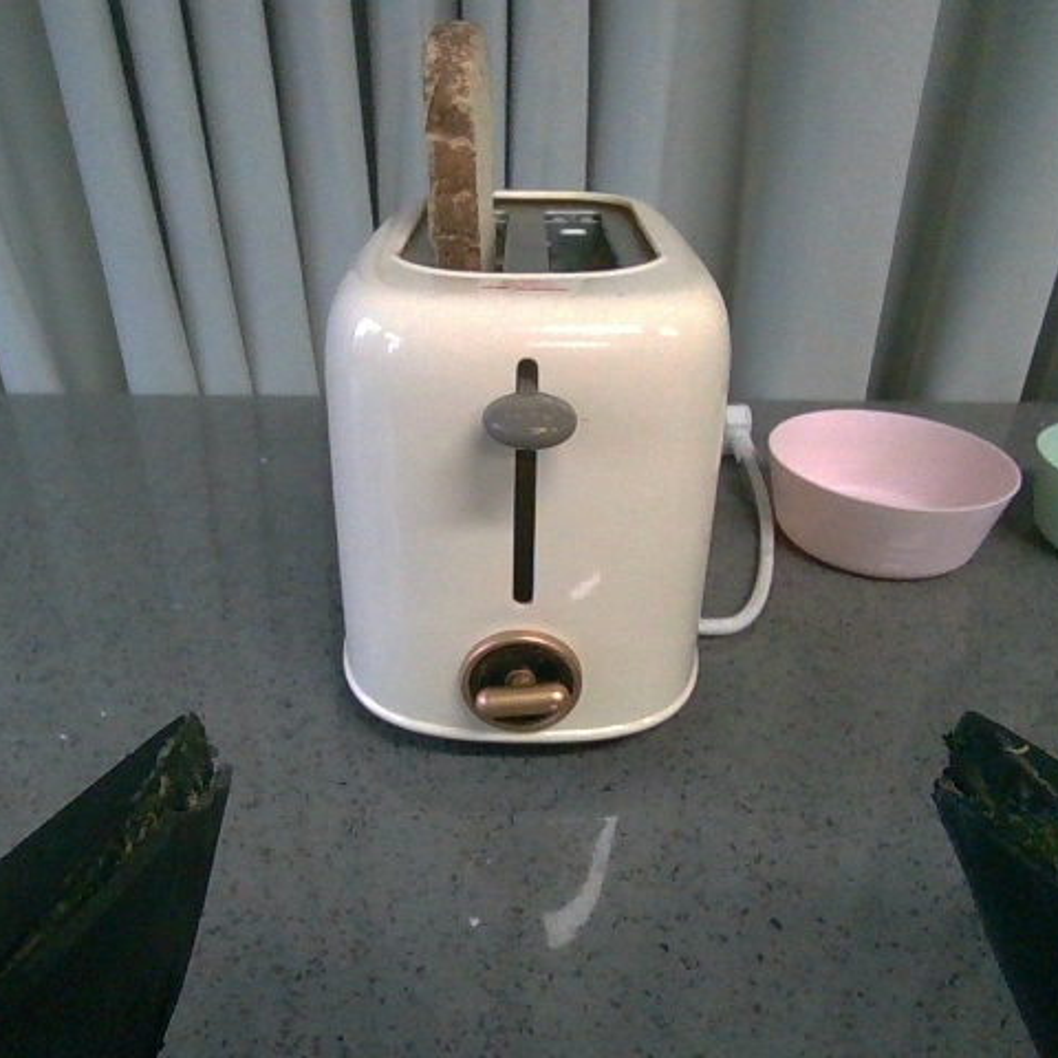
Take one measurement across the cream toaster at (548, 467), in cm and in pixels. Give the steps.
Physical span ≈ 12.0 cm
Edges: (333, 467), (717, 467)
Apparent span = 717 - 333 = 384 px
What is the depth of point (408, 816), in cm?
29.5
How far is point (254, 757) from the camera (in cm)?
32.0
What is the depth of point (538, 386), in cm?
24.5
